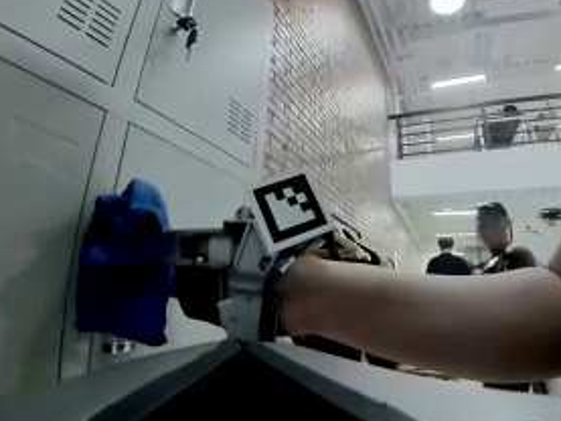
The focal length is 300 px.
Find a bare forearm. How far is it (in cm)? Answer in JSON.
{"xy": [365, 298], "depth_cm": 25.6}
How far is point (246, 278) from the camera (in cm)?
25.9
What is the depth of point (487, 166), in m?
3.901
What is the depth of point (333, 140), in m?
2.389
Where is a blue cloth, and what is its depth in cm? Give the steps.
Pixel: (126, 278)
Endpoints: (81, 254), (171, 265)
Apparent size = √((171 − 81)² + (265 − 254)²) = 91 px
Real size ≈ 8.4 cm
Depth = focal length × real size ÷ apparent size = 300 × 8.4 ÷ 91 = 27.7 cm
